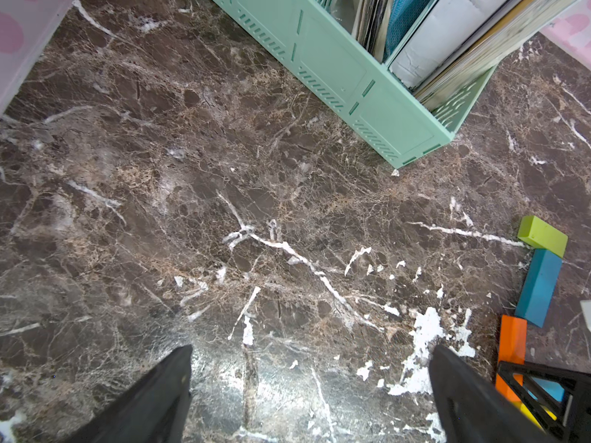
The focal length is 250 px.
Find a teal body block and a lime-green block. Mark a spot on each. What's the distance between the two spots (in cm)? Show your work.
Teal body block: pixel (539, 285), depth ≈ 31.3 cm
Lime-green block: pixel (539, 234), depth ≈ 31.8 cm
Difference in the image plane ≈ 6.0 cm
Depth difference = 31.8 - 31.3 = 0.5 cm
Distance = √(difference in the image plane² + depth difference²) = √(6.0² + 0.5²) = 6.0 cm
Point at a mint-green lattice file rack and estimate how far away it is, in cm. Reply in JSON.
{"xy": [293, 28], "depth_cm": 22.7}
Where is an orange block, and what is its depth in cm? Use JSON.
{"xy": [512, 331], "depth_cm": 30.2}
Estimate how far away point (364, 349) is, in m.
0.277
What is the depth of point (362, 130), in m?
0.281
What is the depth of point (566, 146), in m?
0.359
